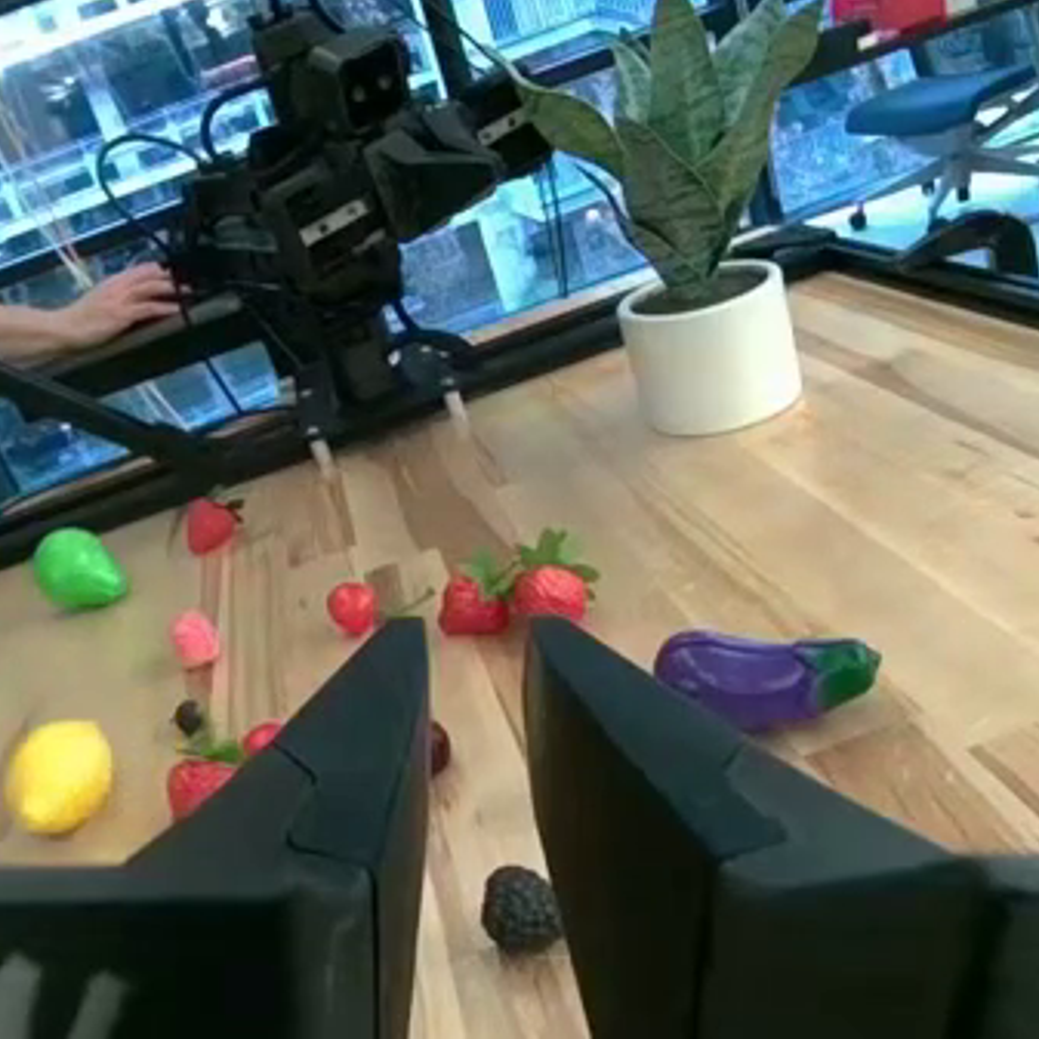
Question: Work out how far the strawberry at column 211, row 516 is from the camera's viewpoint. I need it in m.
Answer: Close to 0.674 metres.

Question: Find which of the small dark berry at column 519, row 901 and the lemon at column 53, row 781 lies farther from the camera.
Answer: That's the lemon.

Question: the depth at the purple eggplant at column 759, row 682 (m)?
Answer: Its depth is about 0.336 metres.

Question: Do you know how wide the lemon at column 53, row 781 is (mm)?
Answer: That'd be about 41 millimetres.

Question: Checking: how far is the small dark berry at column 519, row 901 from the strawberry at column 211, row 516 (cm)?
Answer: I'd say 42.1 centimetres.

